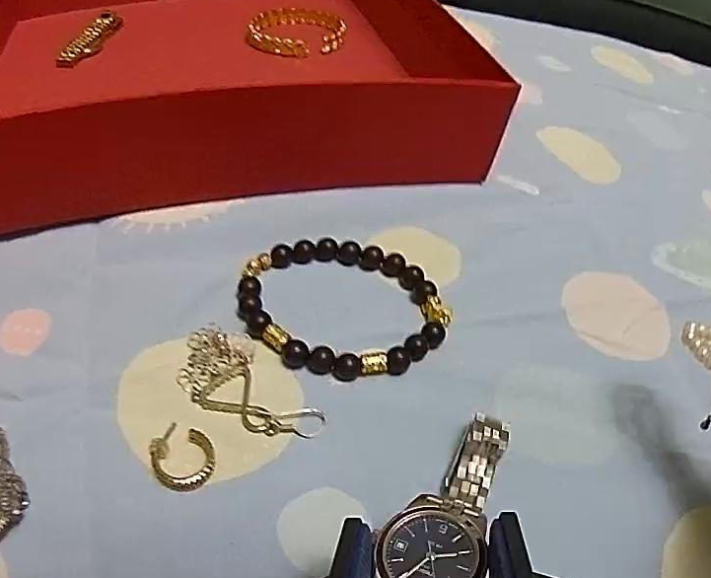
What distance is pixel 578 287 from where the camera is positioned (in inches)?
8.80

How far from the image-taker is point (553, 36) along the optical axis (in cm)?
42.0

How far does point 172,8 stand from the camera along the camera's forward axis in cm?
36.1

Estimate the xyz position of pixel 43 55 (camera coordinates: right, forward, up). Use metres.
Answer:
(-0.183, 0.307, 0.141)

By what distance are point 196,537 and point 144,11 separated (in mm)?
340

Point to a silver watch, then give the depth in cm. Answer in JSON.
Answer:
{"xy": [434, 562], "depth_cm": 11.2}

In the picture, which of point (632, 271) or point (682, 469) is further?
point (632, 271)

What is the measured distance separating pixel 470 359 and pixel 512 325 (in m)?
0.02

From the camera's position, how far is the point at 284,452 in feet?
0.53

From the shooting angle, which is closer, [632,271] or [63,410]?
[63,410]

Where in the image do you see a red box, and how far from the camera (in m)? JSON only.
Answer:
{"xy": [196, 159], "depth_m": 0.210}

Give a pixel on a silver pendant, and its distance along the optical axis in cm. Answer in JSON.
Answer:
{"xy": [226, 376], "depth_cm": 17.5}

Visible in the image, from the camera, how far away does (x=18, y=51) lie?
12.17 inches

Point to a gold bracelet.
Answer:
(298, 32)

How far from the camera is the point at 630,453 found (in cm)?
17.3

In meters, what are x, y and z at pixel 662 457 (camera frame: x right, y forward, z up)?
(0.098, 0.173, -0.052)

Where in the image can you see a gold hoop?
(183, 461)

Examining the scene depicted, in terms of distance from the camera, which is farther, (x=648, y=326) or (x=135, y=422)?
(x=648, y=326)

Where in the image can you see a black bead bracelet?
(349, 252)

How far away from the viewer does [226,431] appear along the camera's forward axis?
0.536 feet

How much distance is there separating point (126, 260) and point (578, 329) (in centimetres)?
16.0

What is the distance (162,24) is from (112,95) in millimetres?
91

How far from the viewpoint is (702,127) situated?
0.36 metres
